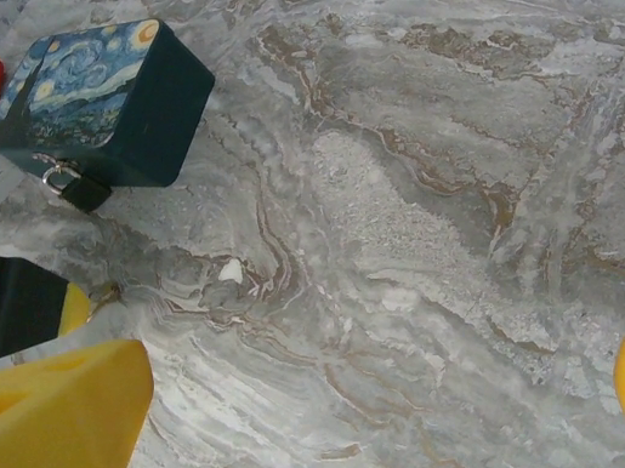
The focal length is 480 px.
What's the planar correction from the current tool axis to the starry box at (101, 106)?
0.220 meters left and 0.032 meters down
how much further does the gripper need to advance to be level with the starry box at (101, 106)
0.295 meters
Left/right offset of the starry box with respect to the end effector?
0.220 meters left
